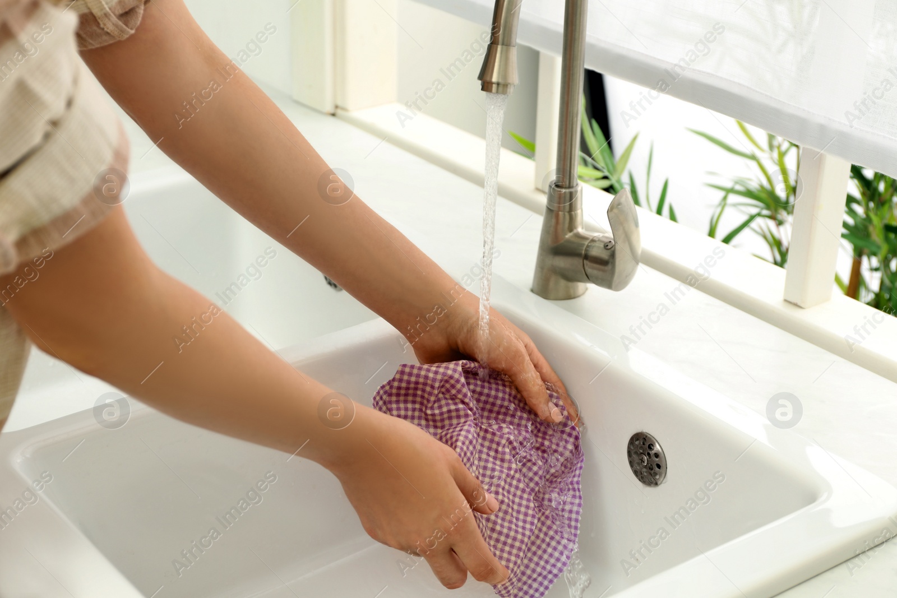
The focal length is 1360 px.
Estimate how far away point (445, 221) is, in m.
1.42
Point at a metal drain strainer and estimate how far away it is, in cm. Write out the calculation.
Pixel: (647, 459)
Endpoints: (637, 432), (657, 485)
Span in the image = √((657 − 637)² + (485 − 432)²) = 57 px
Real span ≈ 4.7 cm
Distance from the camera = focal length × real span ÷ span in the image = 1360 × 4.7 ÷ 57 = 112.1 cm
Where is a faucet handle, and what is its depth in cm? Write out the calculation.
Pixel: (615, 246)
Endpoints: (605, 288), (628, 189)
Span in the image = √((628 − 605)² + (288 − 189)²) = 102 px
Real span ≈ 8.8 cm
Distance from the camera = focal length × real span ÷ span in the image = 1360 × 8.8 ÷ 102 = 117.3 cm
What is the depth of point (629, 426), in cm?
113.1
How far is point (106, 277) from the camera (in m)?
0.77
